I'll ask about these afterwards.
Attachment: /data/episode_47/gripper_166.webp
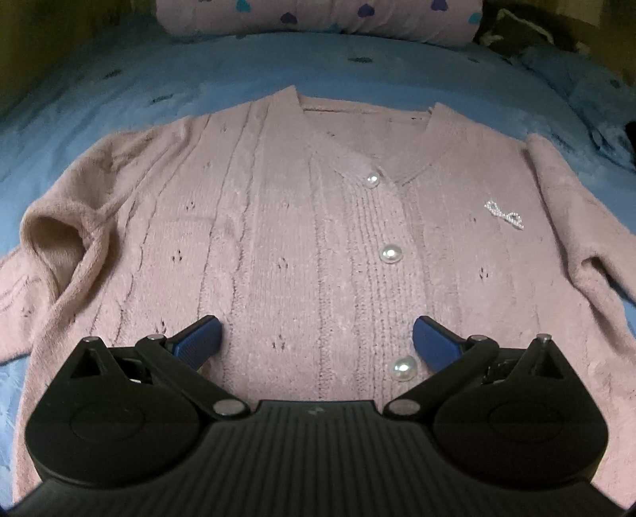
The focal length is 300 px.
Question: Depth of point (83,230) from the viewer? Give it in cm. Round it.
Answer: 16cm.

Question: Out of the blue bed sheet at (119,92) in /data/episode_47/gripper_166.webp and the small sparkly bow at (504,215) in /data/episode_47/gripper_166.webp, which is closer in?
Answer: The small sparkly bow.

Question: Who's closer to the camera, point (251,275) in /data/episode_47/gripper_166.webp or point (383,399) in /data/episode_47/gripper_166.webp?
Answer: Point (383,399) in /data/episode_47/gripper_166.webp.

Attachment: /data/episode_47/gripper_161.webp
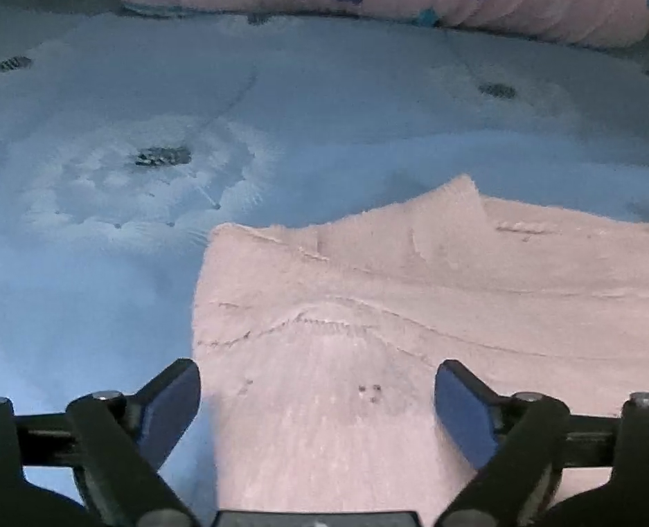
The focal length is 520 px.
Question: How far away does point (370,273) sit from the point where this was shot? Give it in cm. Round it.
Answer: 23cm.

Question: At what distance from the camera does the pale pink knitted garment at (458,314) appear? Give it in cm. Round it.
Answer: 21cm.

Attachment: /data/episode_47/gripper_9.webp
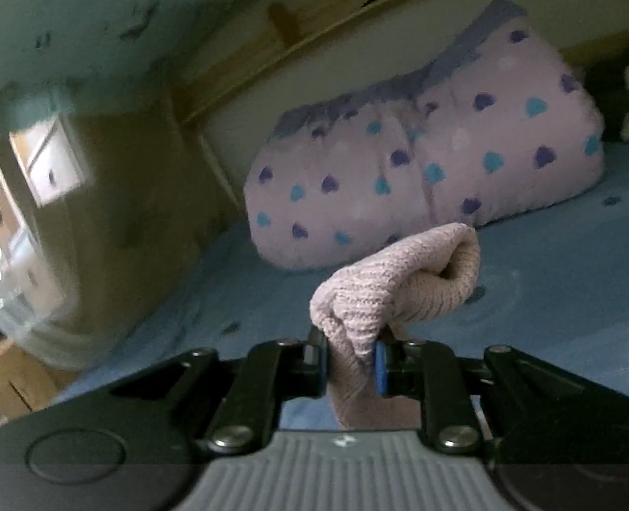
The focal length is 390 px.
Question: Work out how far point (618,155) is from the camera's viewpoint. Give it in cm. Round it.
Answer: 71cm.

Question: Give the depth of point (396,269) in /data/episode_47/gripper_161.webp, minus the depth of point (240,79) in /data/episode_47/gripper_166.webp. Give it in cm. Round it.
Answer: -14cm.

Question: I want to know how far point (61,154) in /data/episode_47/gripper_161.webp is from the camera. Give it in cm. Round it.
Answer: 36cm.

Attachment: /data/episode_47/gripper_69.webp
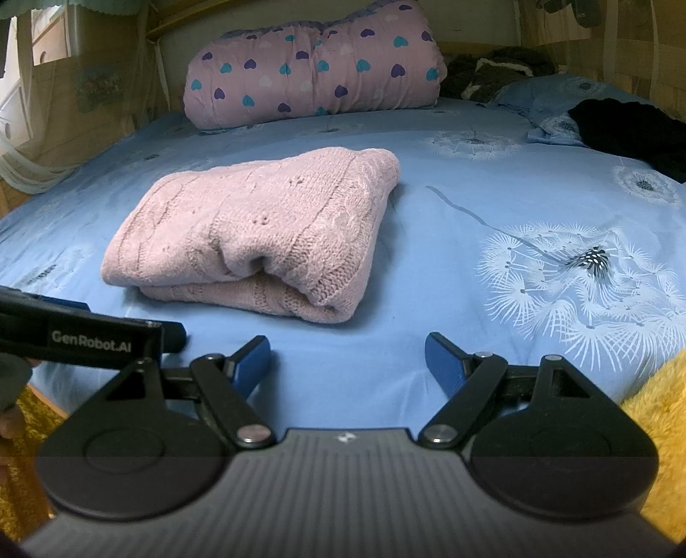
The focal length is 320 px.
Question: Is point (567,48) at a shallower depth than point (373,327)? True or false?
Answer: False.

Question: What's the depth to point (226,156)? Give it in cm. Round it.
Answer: 61cm.

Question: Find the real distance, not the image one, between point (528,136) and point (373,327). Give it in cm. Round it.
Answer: 54cm.

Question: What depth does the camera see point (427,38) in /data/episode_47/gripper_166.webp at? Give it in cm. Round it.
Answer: 59cm.

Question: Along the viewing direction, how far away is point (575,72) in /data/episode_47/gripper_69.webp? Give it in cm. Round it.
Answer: 75cm.

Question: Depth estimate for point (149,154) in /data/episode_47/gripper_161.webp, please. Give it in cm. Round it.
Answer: 36cm.

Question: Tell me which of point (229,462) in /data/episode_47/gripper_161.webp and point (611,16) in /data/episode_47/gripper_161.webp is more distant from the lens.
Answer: Point (611,16) in /data/episode_47/gripper_161.webp.

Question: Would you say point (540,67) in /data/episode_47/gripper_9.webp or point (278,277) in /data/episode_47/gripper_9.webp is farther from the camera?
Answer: Point (278,277) in /data/episode_47/gripper_9.webp.

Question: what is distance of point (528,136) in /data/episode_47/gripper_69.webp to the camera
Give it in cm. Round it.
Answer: 50cm.

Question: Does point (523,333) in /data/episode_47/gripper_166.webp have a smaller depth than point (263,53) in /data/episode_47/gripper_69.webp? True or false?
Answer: True.

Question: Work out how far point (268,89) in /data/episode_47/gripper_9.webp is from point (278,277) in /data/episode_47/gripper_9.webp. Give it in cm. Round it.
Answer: 78cm.

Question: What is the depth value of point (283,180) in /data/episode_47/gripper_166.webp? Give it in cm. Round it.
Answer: 23cm.

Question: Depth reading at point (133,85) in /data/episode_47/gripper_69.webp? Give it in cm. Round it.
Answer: 116cm.

